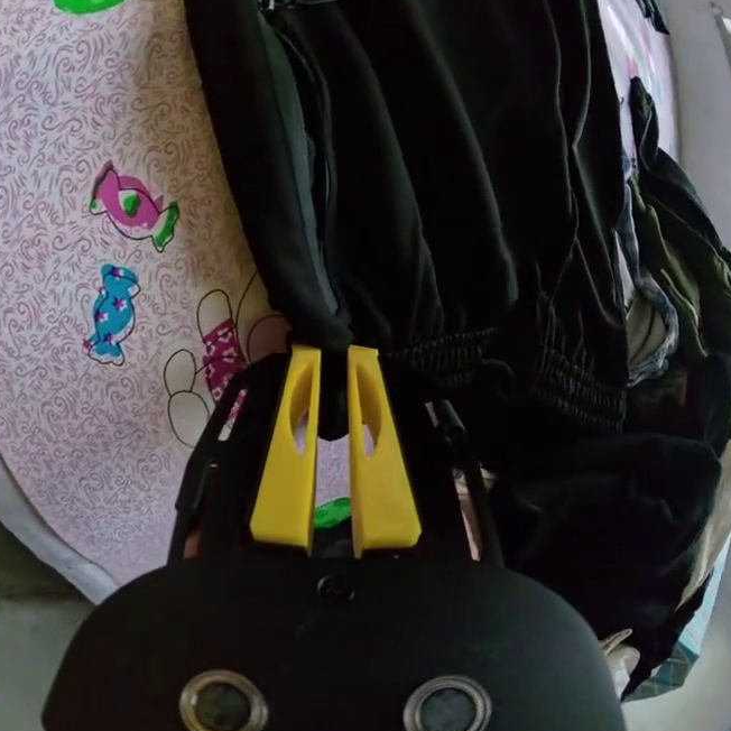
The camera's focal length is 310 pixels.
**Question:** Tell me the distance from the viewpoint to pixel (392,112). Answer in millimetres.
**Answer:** ~123 millimetres

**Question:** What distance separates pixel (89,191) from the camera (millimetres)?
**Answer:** ~77 millimetres

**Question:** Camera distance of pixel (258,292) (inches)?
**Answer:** ~5.6 inches

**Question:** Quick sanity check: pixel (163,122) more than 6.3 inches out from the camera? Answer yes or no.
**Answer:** No

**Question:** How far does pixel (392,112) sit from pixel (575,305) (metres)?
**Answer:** ~0.234 metres

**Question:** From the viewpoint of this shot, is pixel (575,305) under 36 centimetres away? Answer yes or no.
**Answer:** Yes

